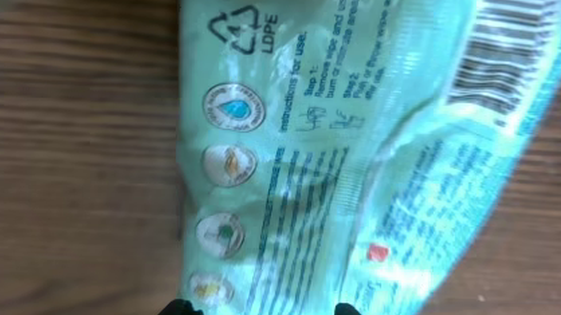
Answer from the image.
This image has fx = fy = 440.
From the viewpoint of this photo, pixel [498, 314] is 17.4 cm away.
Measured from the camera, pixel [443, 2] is 8.6 cm away.
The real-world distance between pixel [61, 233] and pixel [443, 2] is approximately 13.5 cm.
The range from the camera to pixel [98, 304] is 17.4 cm.
